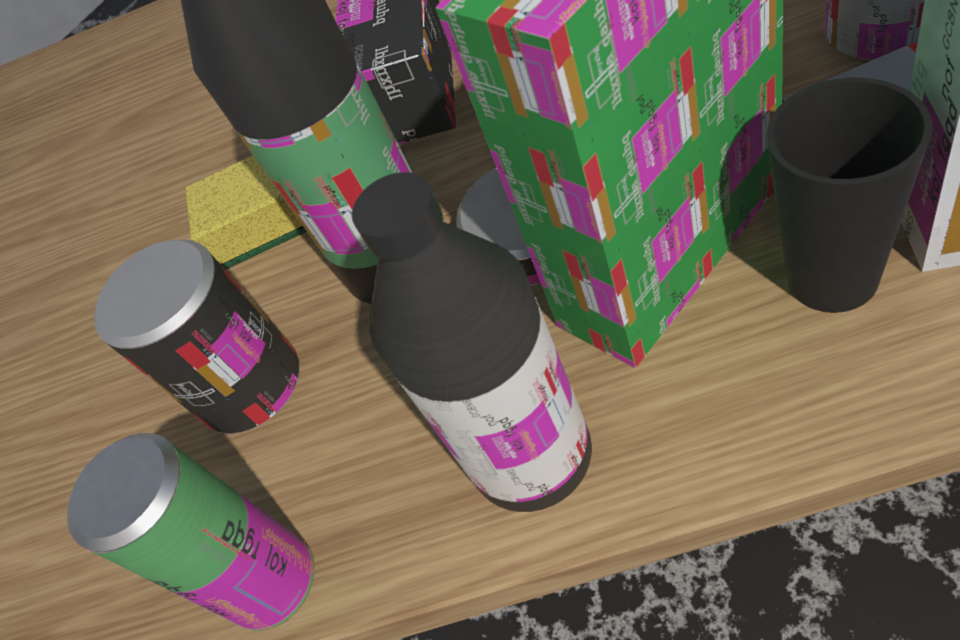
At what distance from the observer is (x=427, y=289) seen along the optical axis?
29.1 centimetres

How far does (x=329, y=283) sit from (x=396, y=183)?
28.3cm

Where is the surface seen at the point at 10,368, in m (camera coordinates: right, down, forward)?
(-0.356, 0.037, 0.604)

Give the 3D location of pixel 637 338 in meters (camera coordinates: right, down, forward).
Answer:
(0.085, 0.010, 0.431)

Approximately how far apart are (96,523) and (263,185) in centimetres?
30.8

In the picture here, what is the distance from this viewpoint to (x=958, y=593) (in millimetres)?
929

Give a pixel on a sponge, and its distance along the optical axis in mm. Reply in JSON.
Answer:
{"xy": [239, 213], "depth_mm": 565}

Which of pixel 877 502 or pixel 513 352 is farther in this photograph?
pixel 877 502

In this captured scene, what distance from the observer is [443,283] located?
292 mm

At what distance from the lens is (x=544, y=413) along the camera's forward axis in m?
0.355

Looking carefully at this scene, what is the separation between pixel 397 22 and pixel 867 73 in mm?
322

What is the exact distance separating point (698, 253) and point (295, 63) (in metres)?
0.236

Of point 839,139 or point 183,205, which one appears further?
point 183,205

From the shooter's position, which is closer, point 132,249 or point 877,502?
point 132,249

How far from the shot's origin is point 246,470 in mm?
486

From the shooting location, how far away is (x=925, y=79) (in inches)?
14.72

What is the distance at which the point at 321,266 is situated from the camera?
56.8 cm

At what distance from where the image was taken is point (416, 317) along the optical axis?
0.297 m
